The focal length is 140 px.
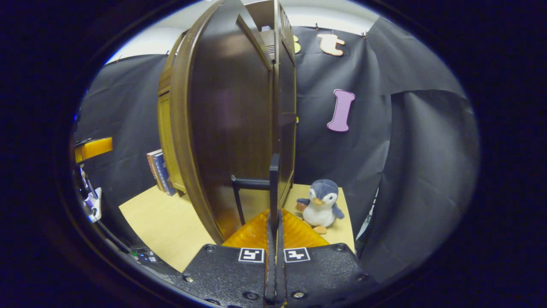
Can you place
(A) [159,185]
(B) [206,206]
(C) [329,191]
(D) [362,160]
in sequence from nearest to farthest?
1. (B) [206,206]
2. (C) [329,191]
3. (A) [159,185]
4. (D) [362,160]

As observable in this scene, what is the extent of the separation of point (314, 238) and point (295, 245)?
1.7 centimetres

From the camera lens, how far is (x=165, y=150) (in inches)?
19.13

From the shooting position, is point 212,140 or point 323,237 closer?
point 212,140

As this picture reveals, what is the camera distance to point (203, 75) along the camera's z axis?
75 millimetres

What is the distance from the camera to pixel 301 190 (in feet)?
2.32

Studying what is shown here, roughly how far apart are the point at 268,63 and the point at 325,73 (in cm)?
67.3

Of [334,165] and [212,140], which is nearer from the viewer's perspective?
[212,140]

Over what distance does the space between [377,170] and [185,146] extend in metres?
1.04

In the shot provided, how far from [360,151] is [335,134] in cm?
22.3

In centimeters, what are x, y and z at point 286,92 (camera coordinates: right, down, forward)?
(3.4, -22.0, 36.4)

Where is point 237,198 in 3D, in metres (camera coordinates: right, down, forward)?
(-0.042, 0.053, 0.144)

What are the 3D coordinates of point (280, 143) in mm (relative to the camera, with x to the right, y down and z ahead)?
(14, -38, 339)

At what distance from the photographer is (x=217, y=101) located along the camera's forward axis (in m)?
0.10

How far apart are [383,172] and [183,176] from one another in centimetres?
102.1

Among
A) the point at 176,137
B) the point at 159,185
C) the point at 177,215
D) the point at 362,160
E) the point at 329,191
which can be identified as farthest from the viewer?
the point at 362,160

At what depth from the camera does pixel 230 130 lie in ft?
0.43

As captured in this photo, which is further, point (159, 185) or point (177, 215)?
point (159, 185)

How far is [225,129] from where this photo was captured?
0.393ft

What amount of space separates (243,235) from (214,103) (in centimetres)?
12.6

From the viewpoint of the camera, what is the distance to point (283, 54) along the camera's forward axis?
0.30 meters

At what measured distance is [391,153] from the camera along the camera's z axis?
2.002 feet

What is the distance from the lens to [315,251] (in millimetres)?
61
